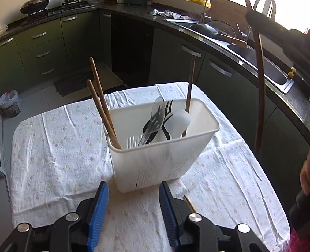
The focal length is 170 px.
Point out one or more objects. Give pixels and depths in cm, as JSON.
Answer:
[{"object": "white floral-print tablecloth", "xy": [59, 158], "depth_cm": 30.3}, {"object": "white slotted plastic utensil basket", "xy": [161, 155], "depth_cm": 19.8}]

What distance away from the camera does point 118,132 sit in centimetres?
22.1

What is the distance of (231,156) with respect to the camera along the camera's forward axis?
37.9 centimetres

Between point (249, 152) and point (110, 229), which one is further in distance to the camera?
point (249, 152)

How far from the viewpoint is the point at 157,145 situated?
17.3 centimetres

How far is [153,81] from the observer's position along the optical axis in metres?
1.17

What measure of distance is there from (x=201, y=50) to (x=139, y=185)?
71.1 cm

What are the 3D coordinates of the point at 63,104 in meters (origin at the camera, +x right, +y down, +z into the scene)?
(-0.849, -0.223, 1.385)

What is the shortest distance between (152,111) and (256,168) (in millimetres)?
332

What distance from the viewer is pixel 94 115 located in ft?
1.30

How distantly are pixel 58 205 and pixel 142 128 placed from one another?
0.688 ft

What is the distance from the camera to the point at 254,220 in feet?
0.90

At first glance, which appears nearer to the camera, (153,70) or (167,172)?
(167,172)

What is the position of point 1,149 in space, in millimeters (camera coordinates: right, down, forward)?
(-1274, 152, 924)

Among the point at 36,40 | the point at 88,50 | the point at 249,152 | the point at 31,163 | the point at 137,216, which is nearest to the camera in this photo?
the point at 137,216

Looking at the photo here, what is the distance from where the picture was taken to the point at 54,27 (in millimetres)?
1145

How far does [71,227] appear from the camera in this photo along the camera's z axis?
6.0cm

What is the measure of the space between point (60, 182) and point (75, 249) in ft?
0.87
